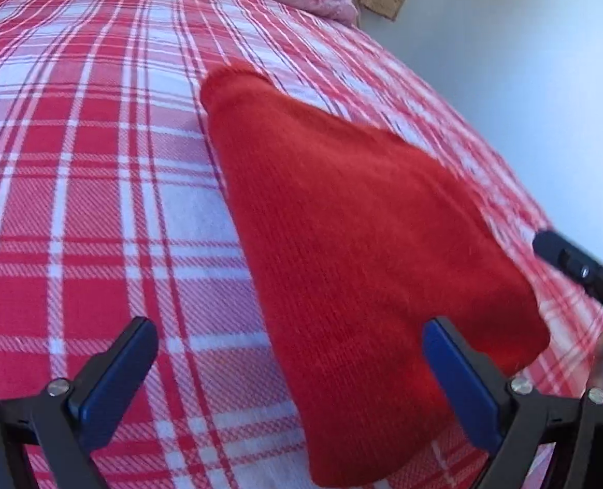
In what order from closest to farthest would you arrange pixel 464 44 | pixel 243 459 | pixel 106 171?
1. pixel 243 459
2. pixel 106 171
3. pixel 464 44

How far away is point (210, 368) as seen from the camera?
0.444 feet

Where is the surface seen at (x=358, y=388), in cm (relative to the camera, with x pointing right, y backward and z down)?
(2.3, -11.6, 5.7)

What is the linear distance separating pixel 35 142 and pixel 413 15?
214.8 cm

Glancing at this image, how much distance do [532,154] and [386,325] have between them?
1.604 m

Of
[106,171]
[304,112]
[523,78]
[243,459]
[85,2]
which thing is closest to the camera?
[243,459]

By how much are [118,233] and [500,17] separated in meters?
2.120

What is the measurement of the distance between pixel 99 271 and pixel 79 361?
0.049 meters

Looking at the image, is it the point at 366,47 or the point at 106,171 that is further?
the point at 366,47

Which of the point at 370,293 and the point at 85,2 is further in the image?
the point at 85,2

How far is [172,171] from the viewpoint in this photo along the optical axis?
0.199 m

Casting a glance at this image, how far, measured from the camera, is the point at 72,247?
135mm

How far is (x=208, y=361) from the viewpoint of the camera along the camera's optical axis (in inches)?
5.41

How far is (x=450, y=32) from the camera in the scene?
1.548m

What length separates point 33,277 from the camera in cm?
11.5

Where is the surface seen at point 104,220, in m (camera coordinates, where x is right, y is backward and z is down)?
(-0.111, -0.154, -0.013)

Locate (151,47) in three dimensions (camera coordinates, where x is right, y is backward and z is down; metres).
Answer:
(-0.179, -0.296, -0.236)

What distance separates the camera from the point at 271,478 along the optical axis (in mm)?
113

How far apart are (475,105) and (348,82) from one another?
1455 millimetres

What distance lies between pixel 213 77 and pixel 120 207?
137mm

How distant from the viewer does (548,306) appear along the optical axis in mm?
321

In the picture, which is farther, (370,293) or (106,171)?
(106,171)

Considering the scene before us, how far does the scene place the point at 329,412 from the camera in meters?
0.114
